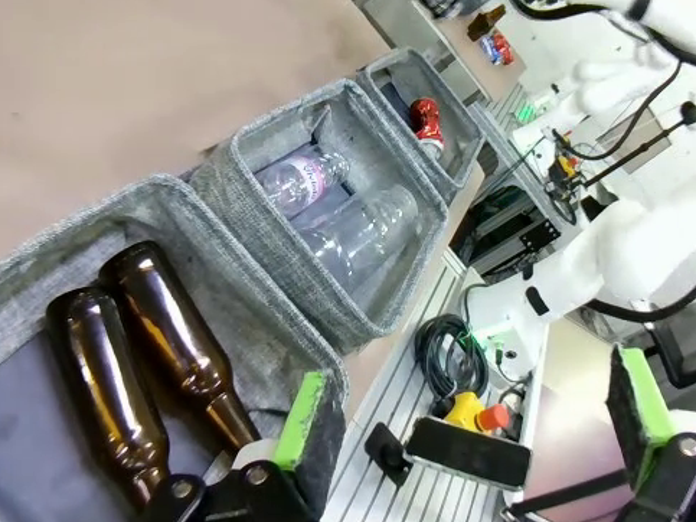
distance camera the spot at pixel (267, 382)
[1] 0.644 metres
[2] 0.415 metres
[3] 1.000 metres
=> [2]
distance camera the spot at pixel (565, 414)
[1] 1.769 metres
[2] 0.528 metres
[3] 3.238 metres
[4] 0.966 metres
=> [4]
distance camera the spot at pixel (131, 52)
[1] 0.504 metres
[2] 0.264 metres
[3] 0.138 metres
[4] 0.961 metres
=> [1]
